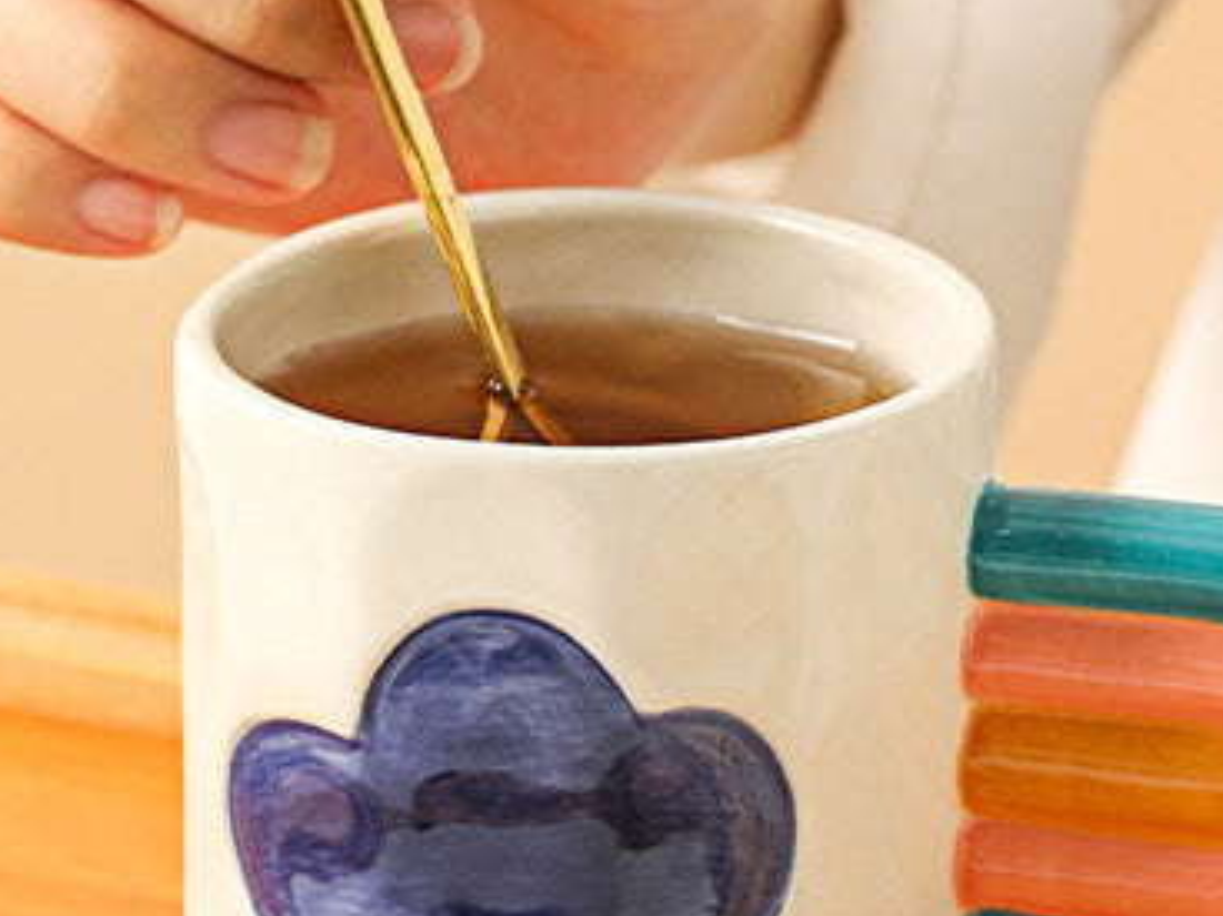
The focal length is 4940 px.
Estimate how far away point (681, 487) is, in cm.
47.7
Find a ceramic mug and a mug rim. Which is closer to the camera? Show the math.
Ceramic mug: pixel (748, 774), depth ≈ 48.8 cm
Mug rim: pixel (608, 208), depth ≈ 53.9 cm
Depths: 48.8 < 53.9
Closer to the camera: ceramic mug
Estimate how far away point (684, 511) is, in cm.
47.7
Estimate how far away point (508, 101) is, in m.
0.678
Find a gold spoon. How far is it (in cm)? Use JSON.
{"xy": [408, 128], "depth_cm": 52.3}
